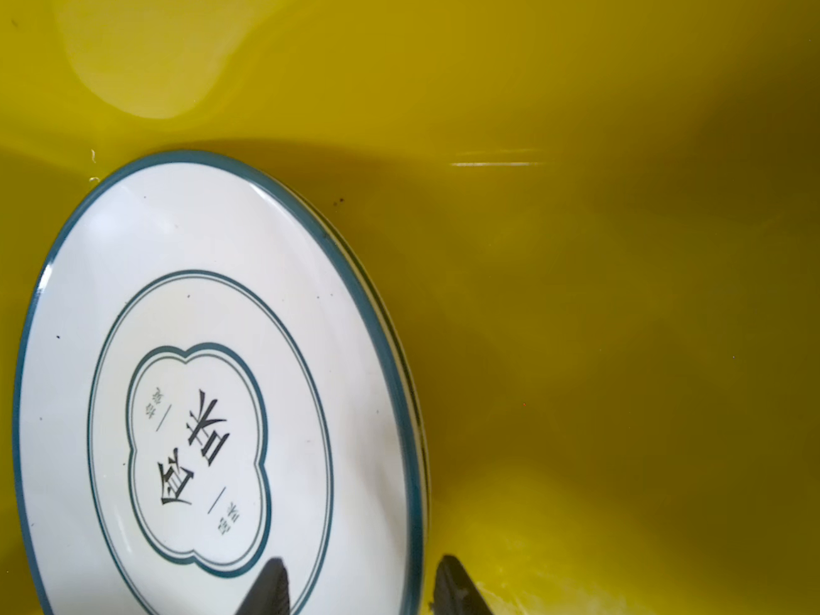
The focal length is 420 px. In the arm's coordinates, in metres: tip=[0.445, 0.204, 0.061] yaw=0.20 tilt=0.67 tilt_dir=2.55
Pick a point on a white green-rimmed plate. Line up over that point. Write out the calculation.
White green-rimmed plate: pixel (200, 429)
Going straight down, the gripper lands at: (386, 550)
Gap right in the picture ~ -0.081 m
Gap up in the picture ~ 0.019 m
Picture right, in the arm's axes = (cos(yaw), sin(yaw)) = (cos(0.20), sin(0.20)) = (0.980, 0.199)
Picture up, in the arm's axes = (-sin(yaw), cos(yaw)) = (-0.199, 0.980)
Move = gap right * picture right + gap up * picture up = -0.081 * (0.980, 0.199) + 0.019 * (-0.199, 0.980) = (-0.083, 0.003) m
Target = tip + move = (0.445, 0.204) + (-0.083, 0.003) = (0.362, 0.207) m
Length of the move = sqrt((-0.083)**2 + 0.003**2) = 0.083 m
Lined up before the move (within 0.02 m)? 0.083 >= 0.02, so no
